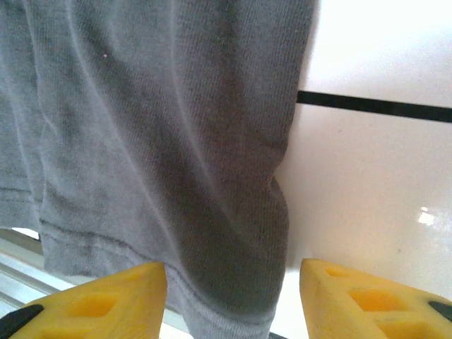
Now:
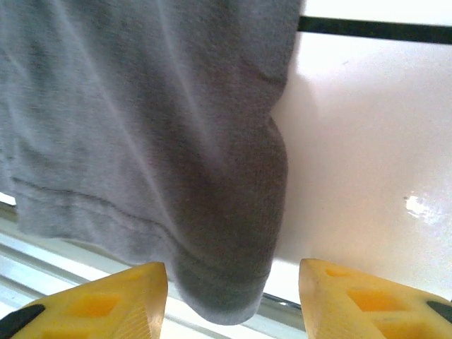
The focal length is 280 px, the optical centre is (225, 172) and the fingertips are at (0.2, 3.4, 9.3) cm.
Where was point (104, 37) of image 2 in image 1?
[127, 106]
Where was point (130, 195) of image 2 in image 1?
[146, 240]
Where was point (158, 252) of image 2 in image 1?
[170, 293]
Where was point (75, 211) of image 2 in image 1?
[96, 251]
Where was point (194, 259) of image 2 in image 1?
[204, 304]
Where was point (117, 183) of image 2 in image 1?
[134, 228]
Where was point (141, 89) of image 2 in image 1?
[158, 150]
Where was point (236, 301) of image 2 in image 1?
out of view
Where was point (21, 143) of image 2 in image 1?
[49, 189]
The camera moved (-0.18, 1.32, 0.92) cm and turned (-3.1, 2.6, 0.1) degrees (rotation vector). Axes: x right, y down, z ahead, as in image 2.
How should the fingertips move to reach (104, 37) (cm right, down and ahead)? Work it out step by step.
In image 1: (127, 106)
Lens distortion: small
Without the rotation = (127, 106) rotated by (3.1, -2.6, -0.1) degrees = (111, 89)
Shift in y = 89 − 37 = 52 px
Pixels from centre = 89 − 172 = -83 px
Depth = (focal length × move down − pixels from centre × move ahead) / shift = (280 × 1.32 − (-83) × 0.92) / 52 = (369.6 − (-76.36)) / 52 = 445.96 / 52 = 8.6 cm
Right of the camera = (x − centre x) × depth / focal length = (104 − 225) × 8.6 / 280 = -3.7 cm
Down from the camera = (y − centre y) × depth / focal length = (37 − 172) × 8.6 / 280 = -4.1 cm
Offset = (right, down, depth) − fingertips = (-3.7, -4.1, 8.6) − (0.2, 3.4, 9.3) = (-3.9, -7.5, -0.7) cm
Would closing now pinch that exact spot? no
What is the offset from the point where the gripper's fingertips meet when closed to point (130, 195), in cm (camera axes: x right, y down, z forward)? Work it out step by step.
In image 1: (146, 240)
Lens distortion: small
Without the rotation = (146, 240) rotated by (3.1, -2.6, -0.1) degrees = (133, 225)
Shift in y = 225 − 195 = 30 px
Pixels from centre = 225 − 172 = 53 px
Depth = (focal length × move down − pixels from centre × move ahead) / shift = (280 × 1.32 − 53 × 0.92) / 30 = (369.6 − 48.76) / 30 = 320.84 / 30 = 10.7 cm
Right of the camera = (x − centre x) × depth / focal length = (130 − 225) × 10.7 / 280 = -3.6 cm
Down from the camera = (y − centre y) × depth / focal length = (195 − 172) × 10.7 / 280 = 0.9 cm
Offset = (right, down, depth) − fingertips = (-3.6, 0.9, 10.7) − (0.2, 3.4, 9.3) = (-3.8, -2.5, 1.4) cm
Would closing now pinch that exact spot? no
